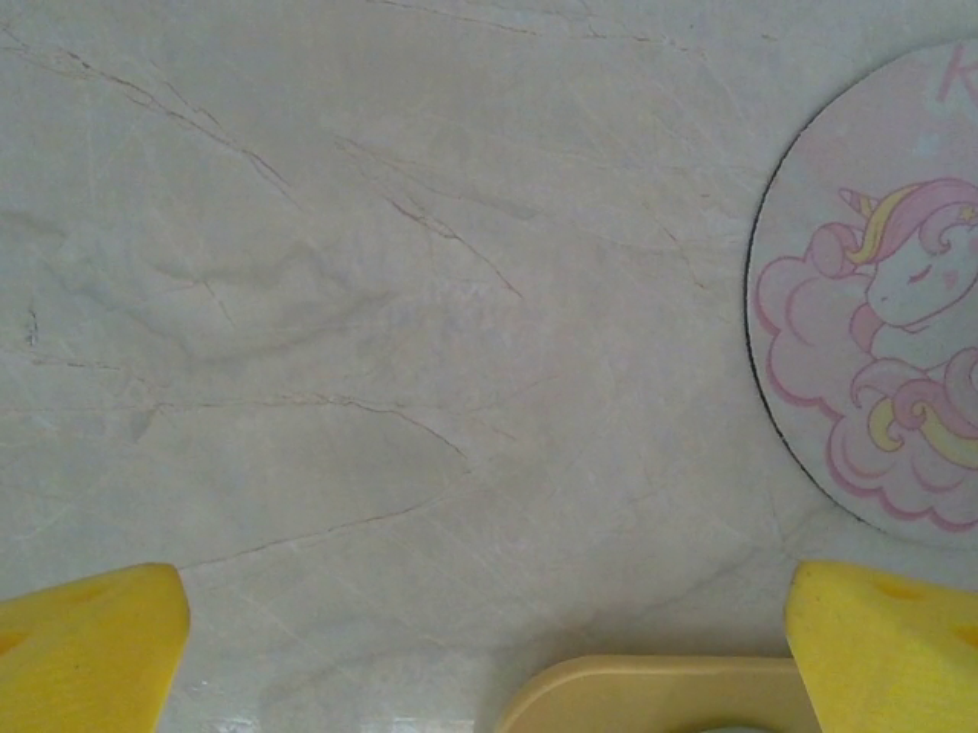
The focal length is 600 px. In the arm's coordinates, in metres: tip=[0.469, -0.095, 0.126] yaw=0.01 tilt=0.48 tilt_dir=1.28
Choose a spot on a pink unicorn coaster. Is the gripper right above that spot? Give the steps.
Pink unicorn coaster: pixel (864, 248)
Going straight down, the gripper lands at: (435, 478)
Gap right in the image ≈ 0.150 m
Gap up in the image ≈ 0.077 m
Image right, in the arm's axes = (cos(yaw), sin(yaw)) = (cos(0.01), sin(0.01)) = (1.000, 0.010)
Image up, in the arm's axes = (-sin(yaw), cos(yaw)) = (-0.010, 1.000)
Move = gap right × image right + gap up × image up = 0.150 × (1.000, 0.010) + 0.077 × (-0.010, 1.000) = (0.149, 0.079) m
Goal = tip + move = (0.469, -0.095) + (0.149, 0.079) = (0.618, -0.016) m
Distance to move = √(0.149² + 0.079²) = 0.169 m
Lined up (within 0.02 m)? 0.169 ≥ 0.02, so no
